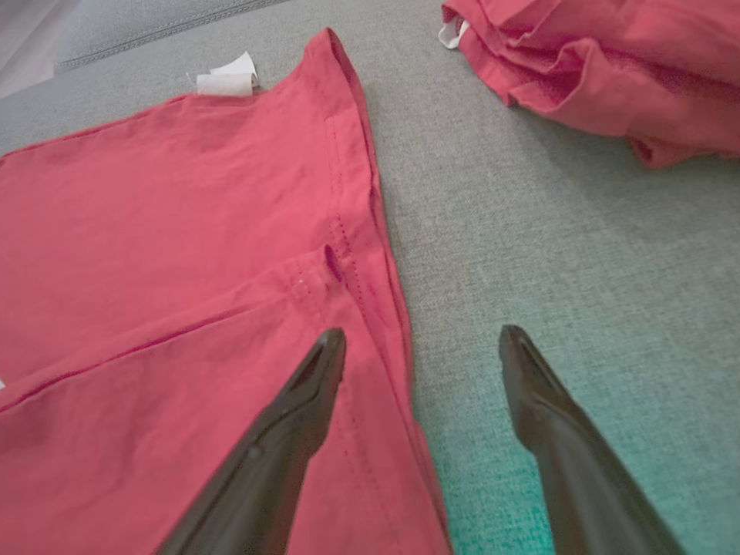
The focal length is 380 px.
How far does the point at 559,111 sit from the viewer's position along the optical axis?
11.3 centimetres

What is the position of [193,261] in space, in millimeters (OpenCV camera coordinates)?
(-67, -6, 155)

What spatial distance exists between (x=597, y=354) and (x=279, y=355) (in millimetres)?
99

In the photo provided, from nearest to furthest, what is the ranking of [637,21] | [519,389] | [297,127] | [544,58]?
1. [519,389]
2. [637,21]
3. [544,58]
4. [297,127]

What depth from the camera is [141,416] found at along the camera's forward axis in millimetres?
120

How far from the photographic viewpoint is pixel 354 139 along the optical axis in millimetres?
171

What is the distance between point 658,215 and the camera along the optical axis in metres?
0.127

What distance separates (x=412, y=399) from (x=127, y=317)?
0.108m

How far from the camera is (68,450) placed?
0.122 m

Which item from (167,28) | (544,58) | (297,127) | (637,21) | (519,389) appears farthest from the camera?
(167,28)

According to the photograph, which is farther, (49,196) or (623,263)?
(49,196)

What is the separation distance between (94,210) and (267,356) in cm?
12.1

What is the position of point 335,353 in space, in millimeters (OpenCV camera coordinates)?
(-9, 19, 96)

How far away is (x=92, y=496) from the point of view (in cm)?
11.6

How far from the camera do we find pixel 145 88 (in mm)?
247

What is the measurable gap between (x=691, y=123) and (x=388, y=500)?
0.146 m

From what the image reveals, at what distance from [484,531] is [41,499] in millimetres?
135

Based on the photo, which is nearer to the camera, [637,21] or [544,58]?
[637,21]

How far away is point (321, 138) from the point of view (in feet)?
0.587

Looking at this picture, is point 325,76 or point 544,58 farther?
point 325,76

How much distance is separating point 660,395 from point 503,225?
75mm

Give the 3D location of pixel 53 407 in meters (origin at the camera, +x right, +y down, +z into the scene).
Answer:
(-0.101, 0.042, 0.127)

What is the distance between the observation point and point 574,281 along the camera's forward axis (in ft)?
0.394
